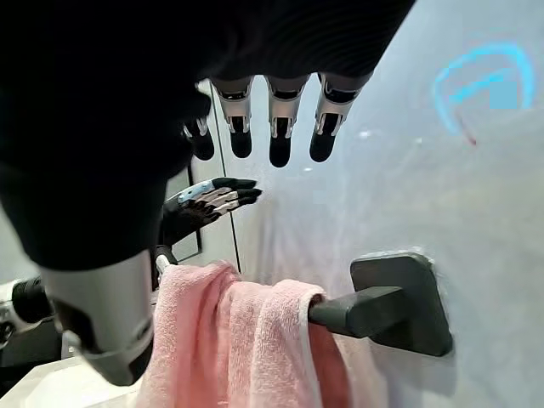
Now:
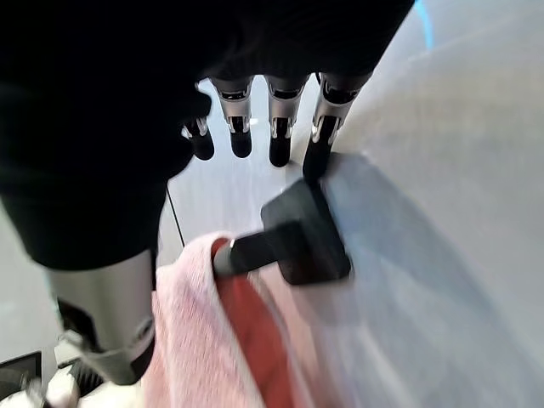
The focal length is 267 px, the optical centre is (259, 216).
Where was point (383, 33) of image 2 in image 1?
on the gripper
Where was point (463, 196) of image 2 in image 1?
out of view
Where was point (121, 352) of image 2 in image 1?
on the gripper
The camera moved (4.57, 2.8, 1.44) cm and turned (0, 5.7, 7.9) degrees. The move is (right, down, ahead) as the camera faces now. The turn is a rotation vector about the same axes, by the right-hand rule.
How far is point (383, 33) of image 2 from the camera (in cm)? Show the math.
In image 1: it moves with the camera, so can't triangulate
Depth by eye ≈ 7.8 cm
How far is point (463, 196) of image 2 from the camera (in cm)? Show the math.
In image 1: out of view, so can't triangulate
Depth by eye ≈ 13.2 cm
